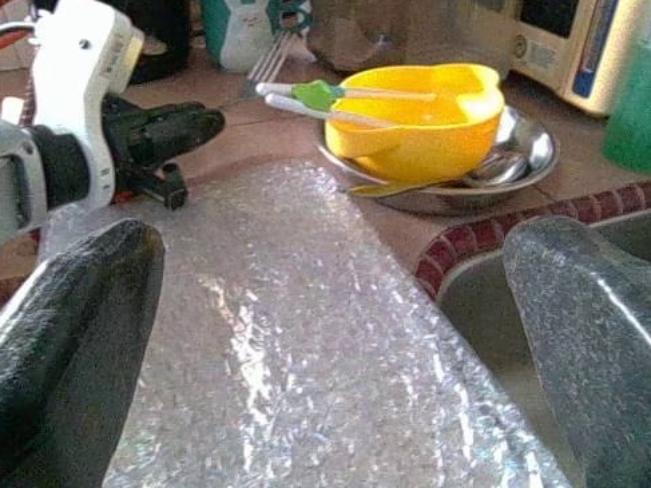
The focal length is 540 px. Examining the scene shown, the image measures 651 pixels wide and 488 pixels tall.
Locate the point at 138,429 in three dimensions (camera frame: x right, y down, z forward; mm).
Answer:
(-68, 67, 194)

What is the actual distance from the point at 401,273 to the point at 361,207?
0.266 feet

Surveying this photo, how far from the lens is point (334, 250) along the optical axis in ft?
0.90

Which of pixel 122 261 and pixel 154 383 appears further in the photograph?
pixel 154 383

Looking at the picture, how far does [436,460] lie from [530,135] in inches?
9.94

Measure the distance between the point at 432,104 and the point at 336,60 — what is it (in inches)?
6.01

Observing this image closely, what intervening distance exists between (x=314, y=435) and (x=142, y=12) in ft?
1.33

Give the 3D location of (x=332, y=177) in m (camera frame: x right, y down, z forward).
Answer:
(0.004, -0.043, 0.336)

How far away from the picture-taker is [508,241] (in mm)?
99

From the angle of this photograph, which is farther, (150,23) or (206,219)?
(150,23)

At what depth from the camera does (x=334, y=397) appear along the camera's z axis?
0.20 meters

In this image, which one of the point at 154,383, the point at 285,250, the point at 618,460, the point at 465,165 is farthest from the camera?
the point at 465,165

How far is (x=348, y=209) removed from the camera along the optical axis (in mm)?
306

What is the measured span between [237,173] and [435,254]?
0.484 ft

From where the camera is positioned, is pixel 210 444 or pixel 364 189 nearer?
pixel 210 444

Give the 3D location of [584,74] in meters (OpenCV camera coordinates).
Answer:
(0.196, -0.129, 0.406)

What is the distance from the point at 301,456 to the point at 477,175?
0.22 metres

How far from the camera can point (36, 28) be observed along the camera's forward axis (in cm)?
28.5

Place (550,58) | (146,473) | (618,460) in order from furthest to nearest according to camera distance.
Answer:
(550,58)
(146,473)
(618,460)

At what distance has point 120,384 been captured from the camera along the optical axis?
3.09 inches

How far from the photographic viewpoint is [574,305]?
78 millimetres

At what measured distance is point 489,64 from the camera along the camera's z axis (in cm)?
46.3

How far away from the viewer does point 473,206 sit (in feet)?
1.08
